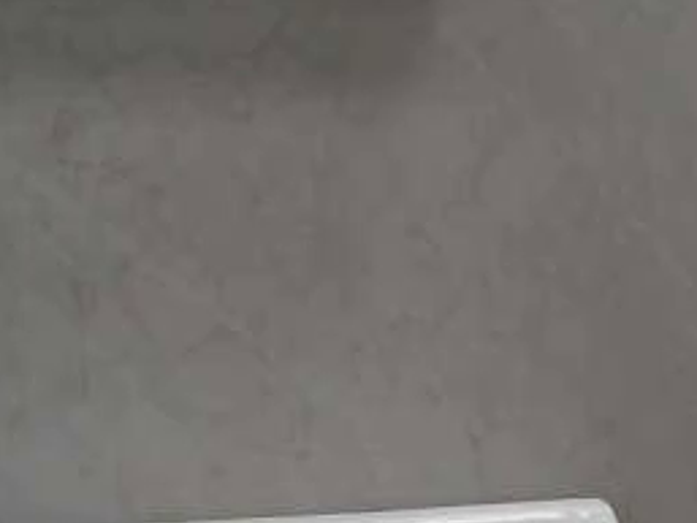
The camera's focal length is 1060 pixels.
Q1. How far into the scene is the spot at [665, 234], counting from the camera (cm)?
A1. It's roughly 63 cm from the lens.

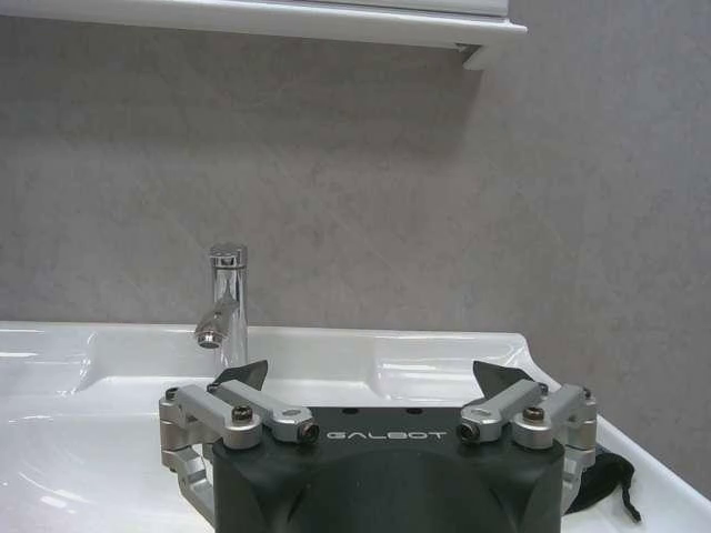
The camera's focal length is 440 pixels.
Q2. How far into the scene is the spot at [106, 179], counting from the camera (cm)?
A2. It's roughly 57 cm from the lens.

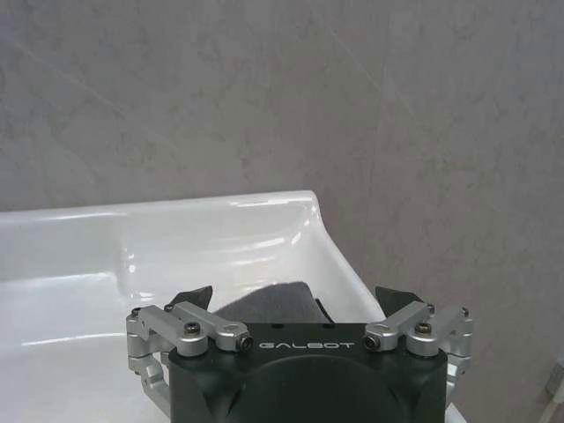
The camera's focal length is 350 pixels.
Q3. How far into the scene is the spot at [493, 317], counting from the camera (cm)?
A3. It's roughly 62 cm from the lens.

